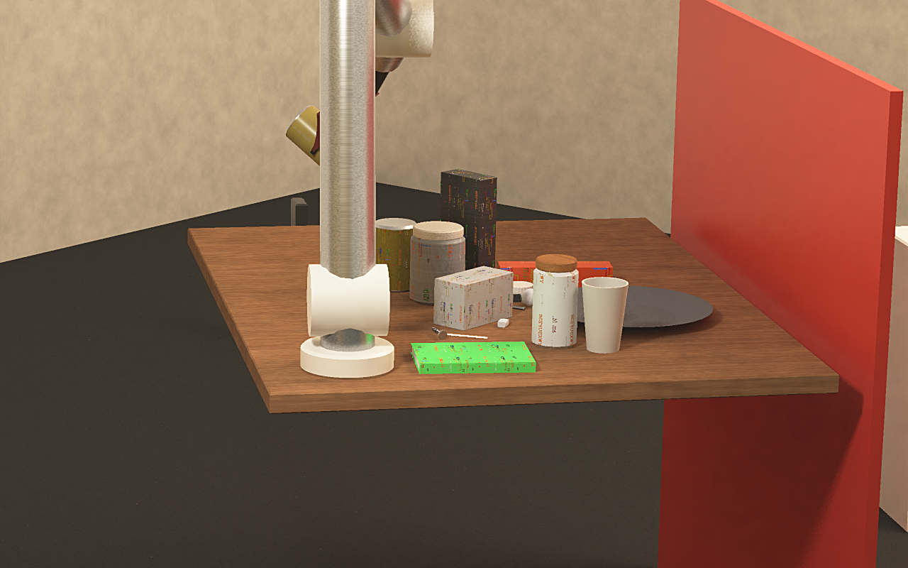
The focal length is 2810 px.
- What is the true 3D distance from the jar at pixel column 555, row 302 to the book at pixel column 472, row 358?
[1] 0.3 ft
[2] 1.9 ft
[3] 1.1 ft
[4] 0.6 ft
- [4] 0.6 ft
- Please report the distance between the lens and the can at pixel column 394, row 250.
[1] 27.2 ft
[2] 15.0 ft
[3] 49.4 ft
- [2] 15.0 ft
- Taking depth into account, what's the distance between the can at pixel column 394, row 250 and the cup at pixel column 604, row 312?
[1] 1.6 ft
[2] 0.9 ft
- [1] 1.6 ft
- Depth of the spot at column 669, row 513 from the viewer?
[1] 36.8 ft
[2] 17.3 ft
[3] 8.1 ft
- [2] 17.3 ft
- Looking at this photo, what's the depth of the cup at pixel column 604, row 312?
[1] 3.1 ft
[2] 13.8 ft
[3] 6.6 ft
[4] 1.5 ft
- [2] 13.8 ft
